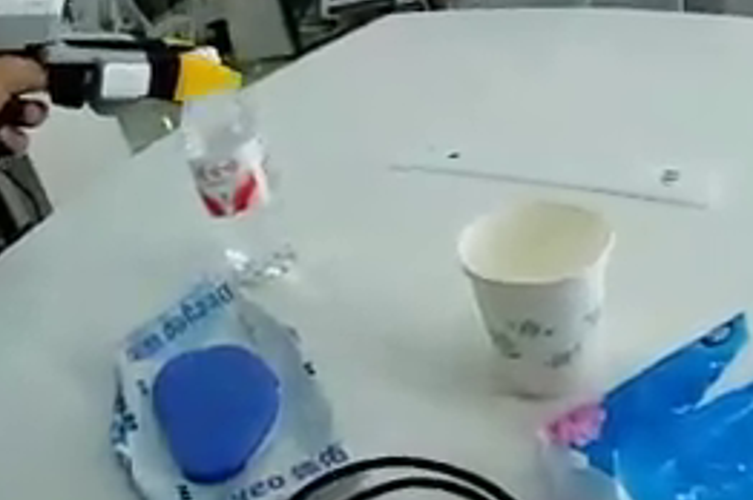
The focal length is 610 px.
1. i need the depth for the small blue packet at (671, 481)
The camera is 0.225 m from the small blue packet at (671, 481).
2. What's the range from the camera to the bottle?
The camera is 0.395 m from the bottle.
3. If I'm looking through this camera, how far away is the paper cup?
0.294 m from the camera.
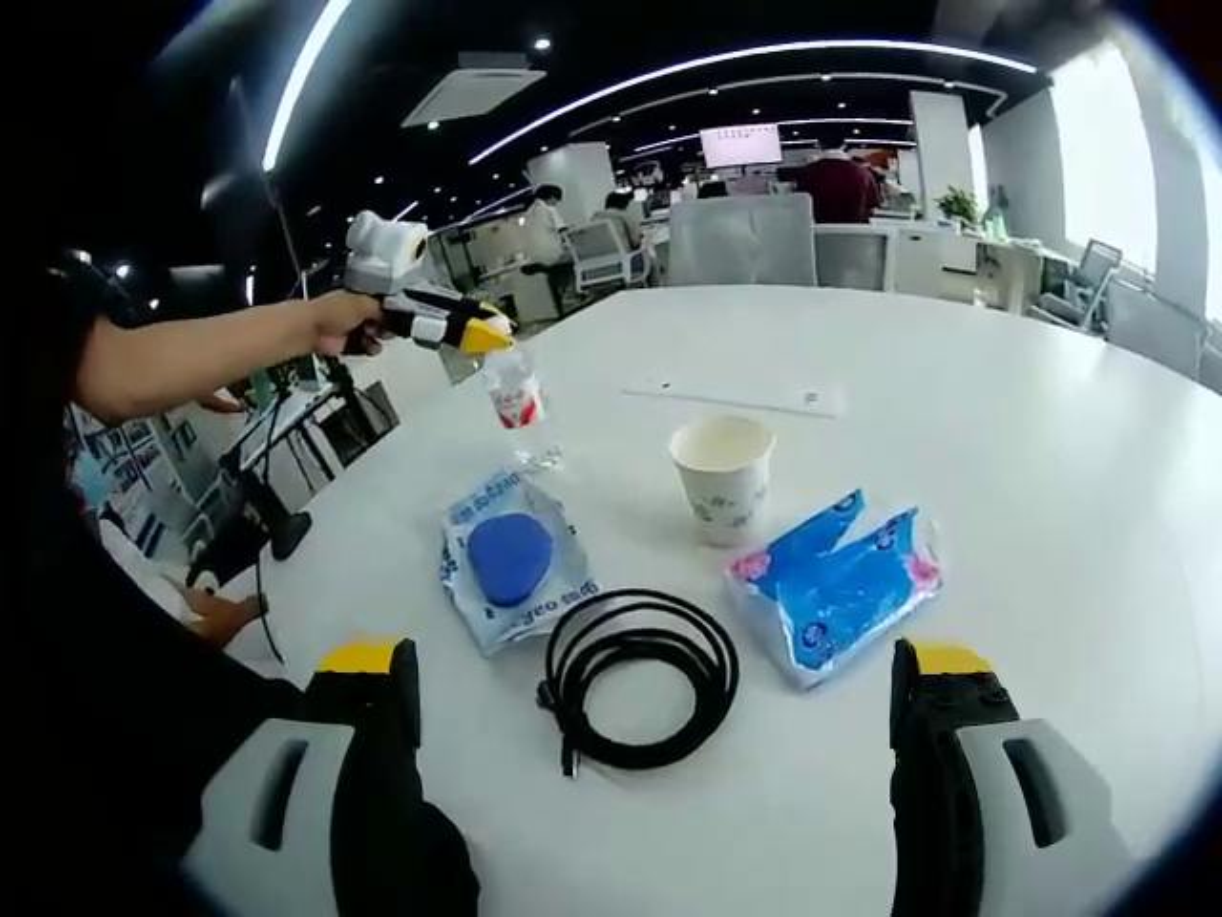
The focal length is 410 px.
4. i need the depth for the paper cup
The camera is 0.295 m from the paper cup.
5. What's the range from the camera to the small blue packet at (816, 600)?
The camera is 0.225 m from the small blue packet at (816, 600).
6. If I'm looking through this camera, how far away is the bottle?
0.381 m from the camera.
